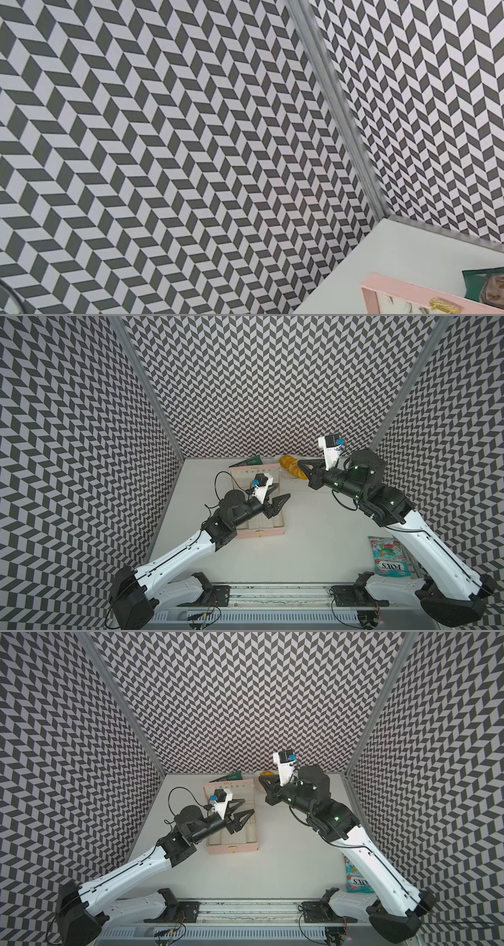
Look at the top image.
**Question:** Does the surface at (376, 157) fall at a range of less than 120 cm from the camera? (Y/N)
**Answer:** Y

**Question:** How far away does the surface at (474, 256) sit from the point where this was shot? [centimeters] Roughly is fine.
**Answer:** roughly 64 cm

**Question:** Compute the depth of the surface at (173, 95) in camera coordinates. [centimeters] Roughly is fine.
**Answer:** roughly 71 cm

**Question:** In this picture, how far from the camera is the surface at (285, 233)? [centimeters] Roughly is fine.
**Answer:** roughly 84 cm

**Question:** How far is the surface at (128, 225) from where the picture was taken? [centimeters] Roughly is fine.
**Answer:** roughly 69 cm

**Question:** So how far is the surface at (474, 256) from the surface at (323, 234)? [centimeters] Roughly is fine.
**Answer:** roughly 35 cm

